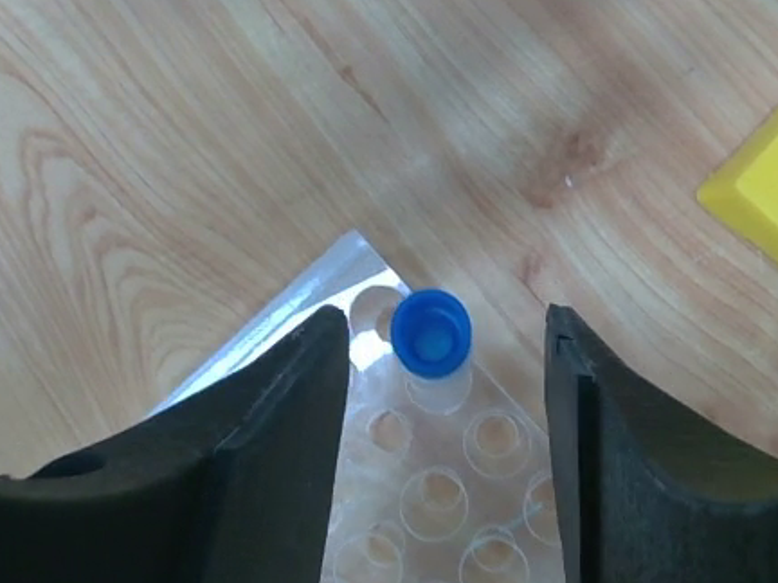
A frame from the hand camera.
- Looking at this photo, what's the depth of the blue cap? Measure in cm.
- 12.0 cm.
